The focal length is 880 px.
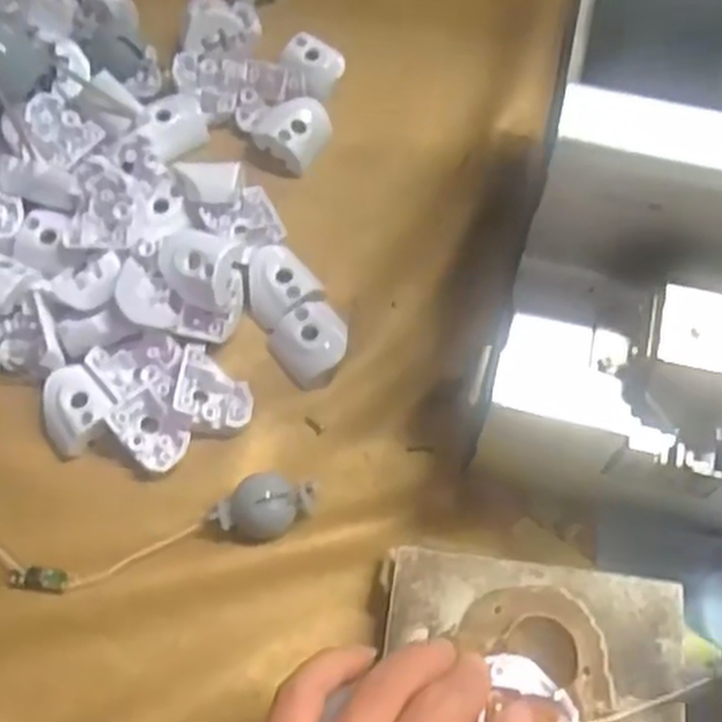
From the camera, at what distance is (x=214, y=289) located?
363 mm

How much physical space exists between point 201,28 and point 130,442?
21.6 cm

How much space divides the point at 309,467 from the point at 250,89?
0.197 m

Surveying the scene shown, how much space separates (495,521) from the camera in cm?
34.8

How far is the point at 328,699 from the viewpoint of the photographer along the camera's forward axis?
0.267 m

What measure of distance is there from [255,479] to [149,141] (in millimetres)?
176

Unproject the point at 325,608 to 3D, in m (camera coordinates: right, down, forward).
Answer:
(-0.013, 0.093, 0.333)

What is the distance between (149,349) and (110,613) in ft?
0.353

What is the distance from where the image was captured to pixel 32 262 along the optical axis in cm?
39.3

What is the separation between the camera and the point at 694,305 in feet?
0.898

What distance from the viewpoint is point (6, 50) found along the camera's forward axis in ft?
1.293

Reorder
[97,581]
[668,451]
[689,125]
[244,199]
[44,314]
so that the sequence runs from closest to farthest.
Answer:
[689,125]
[668,451]
[97,581]
[44,314]
[244,199]

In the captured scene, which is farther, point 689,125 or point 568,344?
point 568,344

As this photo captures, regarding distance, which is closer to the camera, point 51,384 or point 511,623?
point 511,623

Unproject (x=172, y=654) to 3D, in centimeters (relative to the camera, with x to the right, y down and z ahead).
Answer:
(-6.8, 10.6, 32.2)

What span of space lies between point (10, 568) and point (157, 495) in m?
0.059

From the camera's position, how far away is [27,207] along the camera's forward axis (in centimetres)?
39.6

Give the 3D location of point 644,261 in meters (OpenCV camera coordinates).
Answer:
(0.092, -0.032, 0.283)

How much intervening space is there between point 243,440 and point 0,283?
12.1 centimetres

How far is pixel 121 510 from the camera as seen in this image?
350 millimetres

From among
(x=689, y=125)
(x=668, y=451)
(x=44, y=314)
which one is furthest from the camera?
(x=44, y=314)

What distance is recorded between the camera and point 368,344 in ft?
1.252

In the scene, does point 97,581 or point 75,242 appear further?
point 75,242
